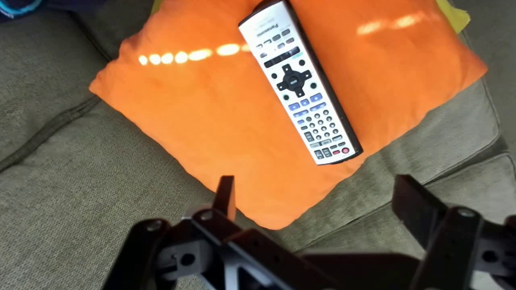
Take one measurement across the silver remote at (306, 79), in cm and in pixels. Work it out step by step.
Actual span: about 5.3 cm
Endpoints: (277, 94), (323, 72)
Span in the image = sqrt((323 - 277)^2 + (94 - 72)^2) = 51 px
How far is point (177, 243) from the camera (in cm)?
10.9
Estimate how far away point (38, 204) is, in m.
0.380
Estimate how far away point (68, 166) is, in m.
0.413
